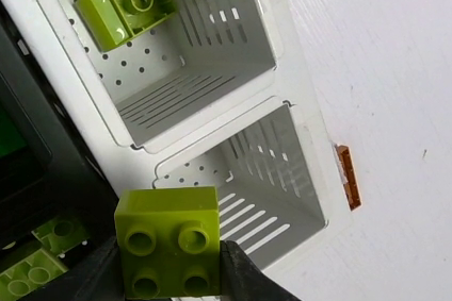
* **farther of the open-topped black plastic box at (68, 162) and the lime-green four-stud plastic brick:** open-topped black plastic box
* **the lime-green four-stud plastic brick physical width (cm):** 3.2
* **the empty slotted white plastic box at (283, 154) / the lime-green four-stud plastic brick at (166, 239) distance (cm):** 11.7
